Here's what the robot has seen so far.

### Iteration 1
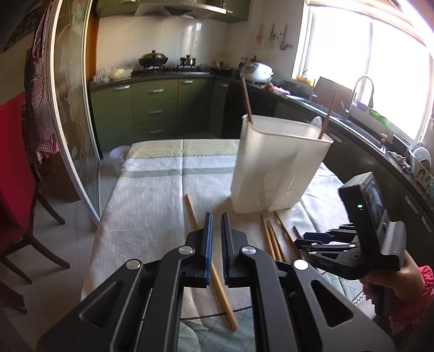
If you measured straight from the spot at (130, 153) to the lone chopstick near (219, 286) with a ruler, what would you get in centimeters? 36.7 cm.
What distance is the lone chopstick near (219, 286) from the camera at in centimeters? 18.3 cm.
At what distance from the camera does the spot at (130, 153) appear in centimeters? 39.0 cm.
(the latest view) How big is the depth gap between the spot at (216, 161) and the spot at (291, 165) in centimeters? 18.0 cm.
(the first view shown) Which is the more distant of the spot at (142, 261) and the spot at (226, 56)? The spot at (226, 56).

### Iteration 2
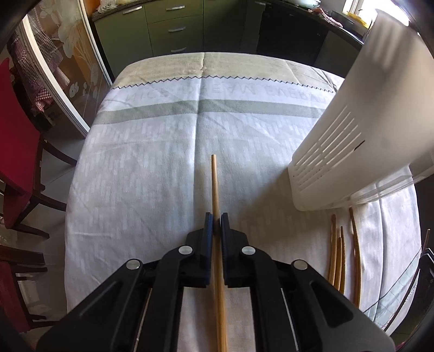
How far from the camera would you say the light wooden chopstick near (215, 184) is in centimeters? 14.0 cm.
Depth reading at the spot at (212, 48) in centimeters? 126.7 cm.

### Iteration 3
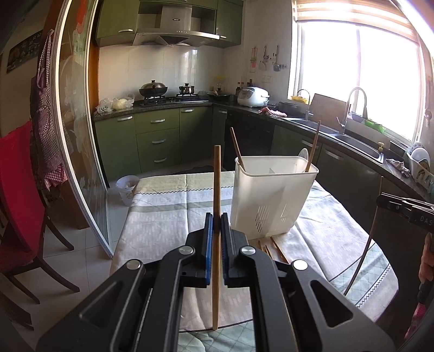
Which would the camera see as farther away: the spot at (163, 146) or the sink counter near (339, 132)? The spot at (163, 146).
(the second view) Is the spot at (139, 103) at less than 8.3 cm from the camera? Nope.
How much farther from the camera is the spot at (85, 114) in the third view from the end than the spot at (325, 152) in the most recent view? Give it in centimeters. 15.1 cm.

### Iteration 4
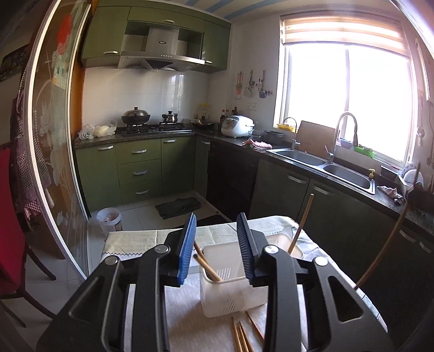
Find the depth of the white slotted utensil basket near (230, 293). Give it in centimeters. 18.0 cm.
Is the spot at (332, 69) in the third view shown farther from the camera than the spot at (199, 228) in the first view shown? Yep.
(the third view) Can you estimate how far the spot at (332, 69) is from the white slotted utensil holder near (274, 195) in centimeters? 168.3 cm.
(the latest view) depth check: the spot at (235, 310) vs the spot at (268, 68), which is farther The spot at (268, 68).
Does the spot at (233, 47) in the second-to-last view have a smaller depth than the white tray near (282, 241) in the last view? Nope.
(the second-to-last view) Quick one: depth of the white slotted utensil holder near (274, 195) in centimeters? 25.5 cm.
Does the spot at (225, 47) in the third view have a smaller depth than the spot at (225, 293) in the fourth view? Nope.
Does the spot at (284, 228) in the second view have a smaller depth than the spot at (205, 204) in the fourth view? Yep.
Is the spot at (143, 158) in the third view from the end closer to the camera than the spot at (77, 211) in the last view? Yep.
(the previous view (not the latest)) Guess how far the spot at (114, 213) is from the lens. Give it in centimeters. 126.5 cm.
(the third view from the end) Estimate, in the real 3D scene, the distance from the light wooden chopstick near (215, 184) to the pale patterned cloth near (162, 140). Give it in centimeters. 7.2 cm.
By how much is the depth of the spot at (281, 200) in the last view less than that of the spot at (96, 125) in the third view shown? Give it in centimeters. 17.0 cm.
